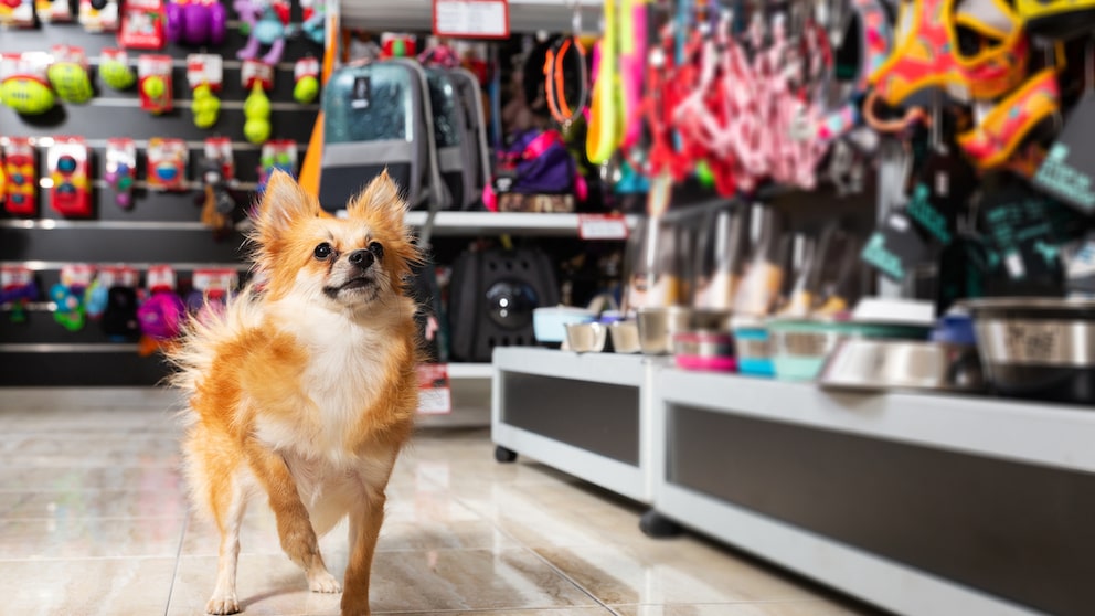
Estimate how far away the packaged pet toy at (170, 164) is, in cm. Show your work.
Edge pixels: (168, 138), (168, 190)
Physical size ~ 35.7 cm
Apparent size = 190 - 138 = 52 px
Focal length ~ 990 px
Depth = focal length * physical size / apparent size = 990 * 35.7 / 52 = 679.7 cm
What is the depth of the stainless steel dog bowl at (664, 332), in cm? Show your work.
Edge pixels: (635, 320), (690, 320)
Physical size ~ 9.7 cm
Apparent size = 690 - 635 = 55 px
Depth = focal length * physical size / apparent size = 990 * 9.7 / 55 = 174.6 cm
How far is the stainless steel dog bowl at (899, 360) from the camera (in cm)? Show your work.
Edge pixels: (819, 371), (982, 371)
Physical size ~ 21.7 cm
Apparent size = 982 - 819 = 163 px
Depth = focal length * physical size / apparent size = 990 * 21.7 / 163 = 131.8 cm
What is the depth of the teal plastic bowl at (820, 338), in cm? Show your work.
Edge pixels: (771, 339), (927, 339)
Physical size ~ 20.6 cm
Apparent size = 927 - 771 = 156 px
Depth = focal length * physical size / apparent size = 990 * 20.6 / 156 = 130.7 cm
